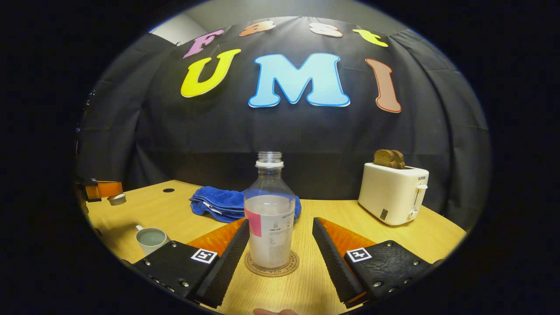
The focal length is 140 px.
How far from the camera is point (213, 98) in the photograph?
0.513 meters

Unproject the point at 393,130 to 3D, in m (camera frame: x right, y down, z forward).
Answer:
(0.418, -0.131, 0.390)

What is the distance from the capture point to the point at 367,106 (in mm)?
402

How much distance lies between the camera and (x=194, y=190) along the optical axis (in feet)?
1.709

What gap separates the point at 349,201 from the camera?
429 mm

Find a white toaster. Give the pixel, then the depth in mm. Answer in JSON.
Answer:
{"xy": [394, 192], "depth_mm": 237}

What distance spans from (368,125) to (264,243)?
1.606 feet

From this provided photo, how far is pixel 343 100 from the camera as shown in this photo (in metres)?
0.414

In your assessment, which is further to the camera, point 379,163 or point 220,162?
point 220,162

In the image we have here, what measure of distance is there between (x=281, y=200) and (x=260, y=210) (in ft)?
0.079

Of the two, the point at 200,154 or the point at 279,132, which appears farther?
the point at 200,154

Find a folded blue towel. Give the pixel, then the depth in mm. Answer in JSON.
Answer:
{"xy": [221, 204], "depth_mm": 332}

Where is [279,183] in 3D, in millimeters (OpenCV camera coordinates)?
(-1, 27, 152)

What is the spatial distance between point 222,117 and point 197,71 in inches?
16.17

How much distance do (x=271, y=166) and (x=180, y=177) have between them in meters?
0.706

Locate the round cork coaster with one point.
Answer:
[272,273]

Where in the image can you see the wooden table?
(315,288)

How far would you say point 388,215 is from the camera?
0.240 metres

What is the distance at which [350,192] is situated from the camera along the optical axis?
44.3 cm

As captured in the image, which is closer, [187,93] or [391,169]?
[391,169]

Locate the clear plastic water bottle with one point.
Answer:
(269, 219)

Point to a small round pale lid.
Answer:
(116, 199)

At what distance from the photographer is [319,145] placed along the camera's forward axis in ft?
1.476
